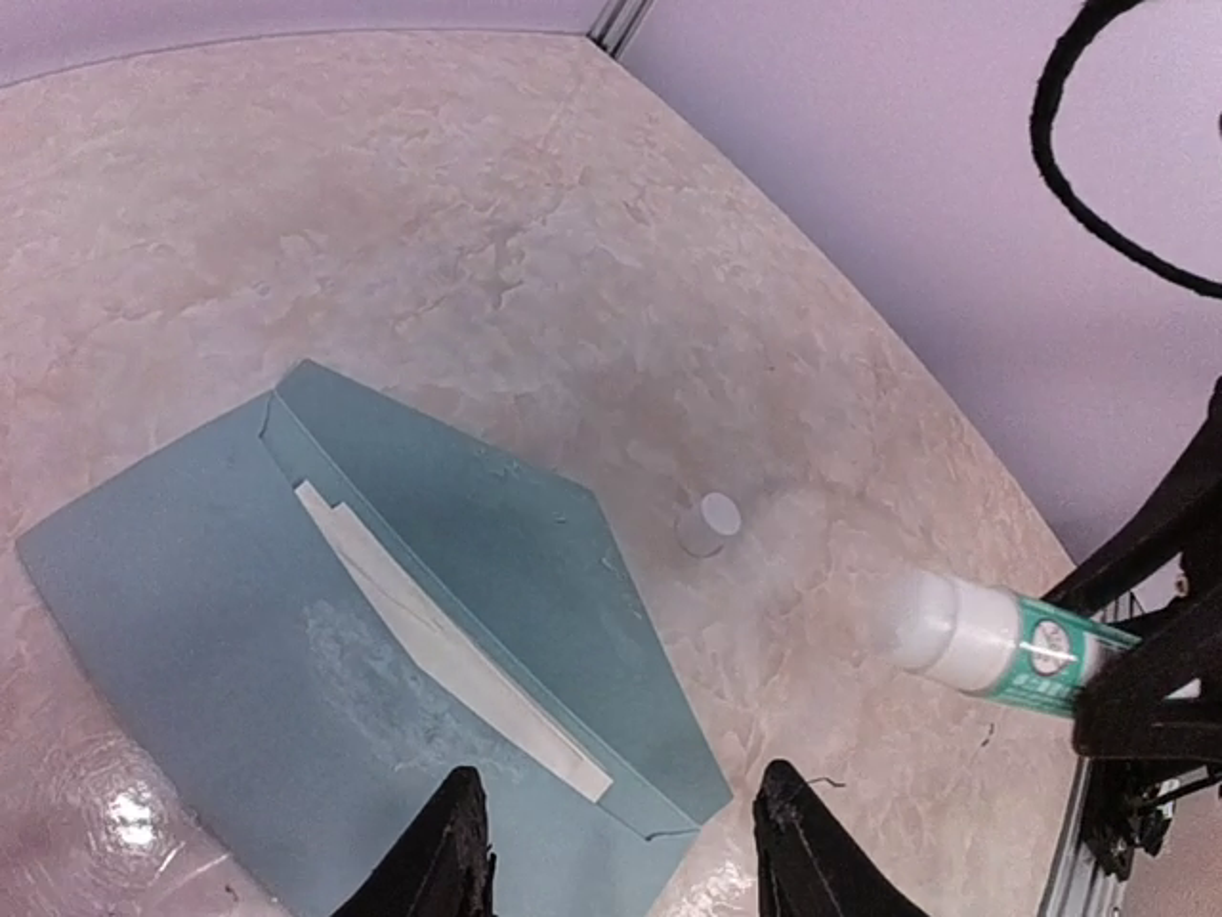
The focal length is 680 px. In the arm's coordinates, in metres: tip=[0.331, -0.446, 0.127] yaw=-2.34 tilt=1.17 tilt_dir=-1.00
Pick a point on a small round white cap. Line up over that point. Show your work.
Small round white cap: at (711, 522)
Spot straight below the gripper: (442, 840)
Offset right in the image ~ 0.091 m
Offset up in the image ~ 0.126 m
Image right, in the arm's axes = (cos(yaw), sin(yaw)) = (cos(-2.34), sin(-2.34)) = (-0.696, -0.718)
Image up, in the arm's axes = (-sin(yaw), cos(yaw)) = (0.718, -0.696)
Move = offset right * image right + offset up * image up = 0.091 * (-0.696, -0.718) + 0.126 * (0.718, -0.696) = (0.027, -0.153) m
New position = tip + move = (0.331, -0.446) + (0.027, -0.153) = (0.358, -0.599) m
Distance to move = sqrt(0.027**2 + (-0.153)**2) = 0.155 m
Lined up to begin with (within 0.02 m)? 0.155 >= 0.02, so no
